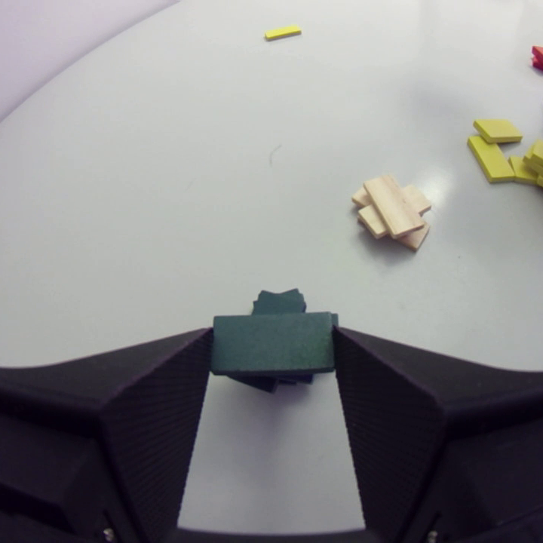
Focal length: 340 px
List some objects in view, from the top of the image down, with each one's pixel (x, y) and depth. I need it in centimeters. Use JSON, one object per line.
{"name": "yellow wooden block", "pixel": [492, 130], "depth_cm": 20.4}
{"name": "yellow wooden block", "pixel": [490, 157], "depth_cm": 19.6}
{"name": "yellow wooden block", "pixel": [523, 174], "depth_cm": 18.3}
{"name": "yellow wooden block", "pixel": [415, 198], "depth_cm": 18.1}
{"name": "yellow wooden block", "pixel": [388, 199], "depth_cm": 18.0}
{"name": "yellow wooden block", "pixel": [368, 216], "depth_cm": 18.2}

